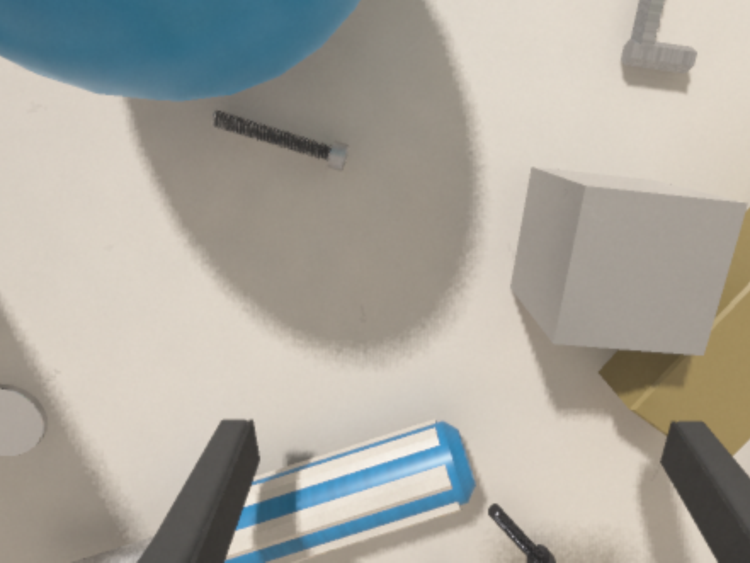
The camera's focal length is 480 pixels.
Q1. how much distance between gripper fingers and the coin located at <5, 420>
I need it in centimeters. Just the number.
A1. 11.2

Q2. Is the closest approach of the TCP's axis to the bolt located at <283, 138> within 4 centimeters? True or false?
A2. false

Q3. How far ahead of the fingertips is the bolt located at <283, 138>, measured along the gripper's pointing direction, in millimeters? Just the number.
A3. 26

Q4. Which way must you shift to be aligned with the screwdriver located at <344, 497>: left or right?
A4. left

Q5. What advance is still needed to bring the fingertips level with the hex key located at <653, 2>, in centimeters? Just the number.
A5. 3.5

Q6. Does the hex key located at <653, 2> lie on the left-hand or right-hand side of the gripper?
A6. right

